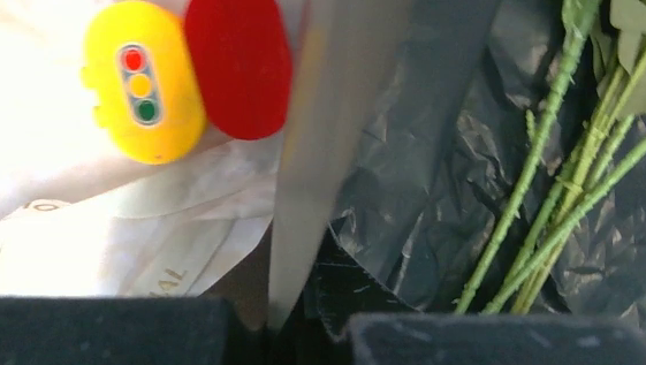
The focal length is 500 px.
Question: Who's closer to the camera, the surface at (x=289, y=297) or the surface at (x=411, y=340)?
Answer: The surface at (x=411, y=340)

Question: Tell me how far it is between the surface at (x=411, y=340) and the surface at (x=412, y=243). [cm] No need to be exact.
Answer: 22 cm

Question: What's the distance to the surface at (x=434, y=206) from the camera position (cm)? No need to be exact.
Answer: 24 cm

